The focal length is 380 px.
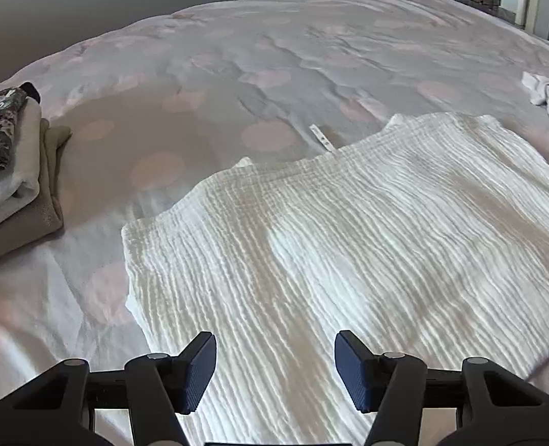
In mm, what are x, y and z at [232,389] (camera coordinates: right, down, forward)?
(-31, 120, 256)

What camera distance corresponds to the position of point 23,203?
37.3 cm

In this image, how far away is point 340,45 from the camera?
0.713 metres

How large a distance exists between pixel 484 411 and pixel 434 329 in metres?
0.224

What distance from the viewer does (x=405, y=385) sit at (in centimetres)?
8.1

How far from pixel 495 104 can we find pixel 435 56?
19.3cm

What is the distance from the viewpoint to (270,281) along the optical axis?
1.060 feet

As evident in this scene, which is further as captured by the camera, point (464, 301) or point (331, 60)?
point (331, 60)

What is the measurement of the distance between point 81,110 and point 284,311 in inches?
22.29

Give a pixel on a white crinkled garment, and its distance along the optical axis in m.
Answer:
[357, 235], 0.346 m

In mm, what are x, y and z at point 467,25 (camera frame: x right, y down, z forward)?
(510, -539, 828)

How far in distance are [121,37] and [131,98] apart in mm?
511

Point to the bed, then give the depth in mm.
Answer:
(276,62), 670 mm

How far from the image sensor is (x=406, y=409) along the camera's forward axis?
7.1cm

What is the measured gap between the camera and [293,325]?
292mm

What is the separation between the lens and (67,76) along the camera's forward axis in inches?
31.47

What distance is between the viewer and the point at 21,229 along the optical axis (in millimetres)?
379

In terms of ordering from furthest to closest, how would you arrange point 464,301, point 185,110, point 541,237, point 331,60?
point 331,60 > point 185,110 > point 541,237 > point 464,301

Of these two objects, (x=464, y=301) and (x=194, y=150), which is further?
(x=194, y=150)
